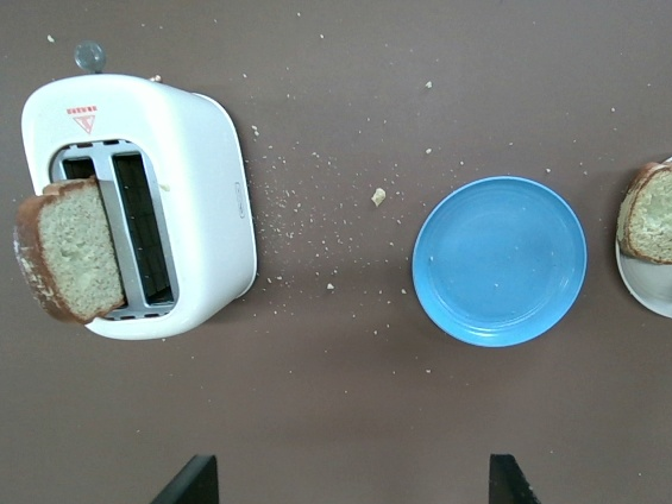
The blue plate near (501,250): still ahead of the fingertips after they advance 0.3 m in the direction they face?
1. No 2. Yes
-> 2
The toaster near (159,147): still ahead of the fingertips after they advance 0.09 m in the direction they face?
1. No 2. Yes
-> 2
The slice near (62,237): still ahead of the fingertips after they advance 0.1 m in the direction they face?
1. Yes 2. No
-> 1
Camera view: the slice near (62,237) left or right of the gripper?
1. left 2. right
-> 1
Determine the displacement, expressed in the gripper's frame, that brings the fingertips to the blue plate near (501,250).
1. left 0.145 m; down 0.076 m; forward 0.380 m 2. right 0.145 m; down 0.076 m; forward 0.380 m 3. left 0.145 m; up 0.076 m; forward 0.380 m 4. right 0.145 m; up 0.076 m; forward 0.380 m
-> 4
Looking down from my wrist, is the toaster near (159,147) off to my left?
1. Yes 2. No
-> 1
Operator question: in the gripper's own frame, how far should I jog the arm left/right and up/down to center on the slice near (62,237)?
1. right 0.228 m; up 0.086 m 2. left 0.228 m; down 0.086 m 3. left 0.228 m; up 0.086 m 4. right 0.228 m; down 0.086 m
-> 3
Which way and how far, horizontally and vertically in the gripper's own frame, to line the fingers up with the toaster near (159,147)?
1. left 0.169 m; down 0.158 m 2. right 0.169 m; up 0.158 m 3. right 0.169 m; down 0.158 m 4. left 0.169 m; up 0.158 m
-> 4
